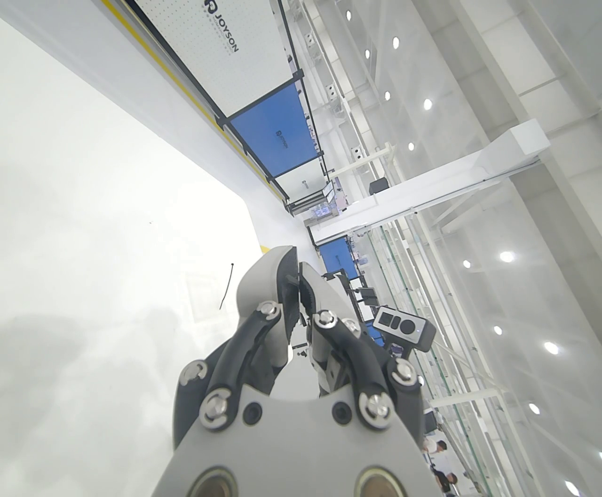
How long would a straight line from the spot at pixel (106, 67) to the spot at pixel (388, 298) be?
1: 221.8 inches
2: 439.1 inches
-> 1
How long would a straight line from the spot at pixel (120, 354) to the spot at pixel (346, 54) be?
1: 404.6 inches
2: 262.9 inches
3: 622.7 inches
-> 2
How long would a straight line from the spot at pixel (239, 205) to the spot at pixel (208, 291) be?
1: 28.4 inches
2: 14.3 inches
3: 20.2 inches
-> 2
